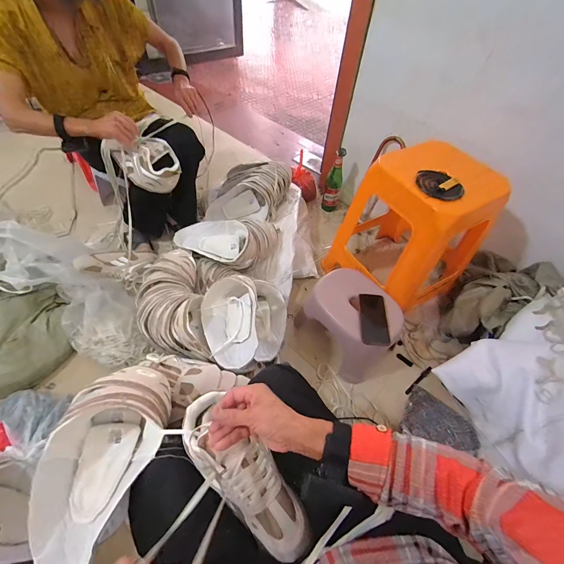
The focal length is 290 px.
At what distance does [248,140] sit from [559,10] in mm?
1661

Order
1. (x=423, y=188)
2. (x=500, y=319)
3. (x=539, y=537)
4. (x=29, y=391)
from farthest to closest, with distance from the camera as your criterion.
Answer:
1. (x=500, y=319)
2. (x=29, y=391)
3. (x=423, y=188)
4. (x=539, y=537)

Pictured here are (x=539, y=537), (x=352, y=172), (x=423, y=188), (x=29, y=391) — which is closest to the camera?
(x=539, y=537)

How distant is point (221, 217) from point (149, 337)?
59.5cm

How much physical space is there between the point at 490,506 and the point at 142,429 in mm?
522

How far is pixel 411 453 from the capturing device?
0.334 m

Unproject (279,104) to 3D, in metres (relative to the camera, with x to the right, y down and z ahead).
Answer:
(-0.017, -1.367, 2.237)

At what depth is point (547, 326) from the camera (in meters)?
0.916

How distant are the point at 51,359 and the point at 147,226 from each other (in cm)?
58.6

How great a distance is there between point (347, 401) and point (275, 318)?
34.3 cm

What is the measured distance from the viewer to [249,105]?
2.199 meters

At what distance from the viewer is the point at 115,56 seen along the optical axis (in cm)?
95.4

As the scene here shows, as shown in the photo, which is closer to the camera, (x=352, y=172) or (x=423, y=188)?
(x=423, y=188)

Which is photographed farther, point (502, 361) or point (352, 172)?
point (352, 172)

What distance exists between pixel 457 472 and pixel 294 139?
6.579 feet

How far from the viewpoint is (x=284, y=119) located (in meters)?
2.108

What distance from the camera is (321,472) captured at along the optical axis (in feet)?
1.192

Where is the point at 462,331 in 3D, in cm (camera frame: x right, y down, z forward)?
(60.9, 16.6, 98.1)

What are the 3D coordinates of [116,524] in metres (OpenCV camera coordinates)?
(-0.284, 0.416, 0.499)

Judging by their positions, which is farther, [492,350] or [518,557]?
[492,350]

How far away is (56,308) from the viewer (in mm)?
943

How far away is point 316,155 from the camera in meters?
1.703

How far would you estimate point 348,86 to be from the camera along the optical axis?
1122mm
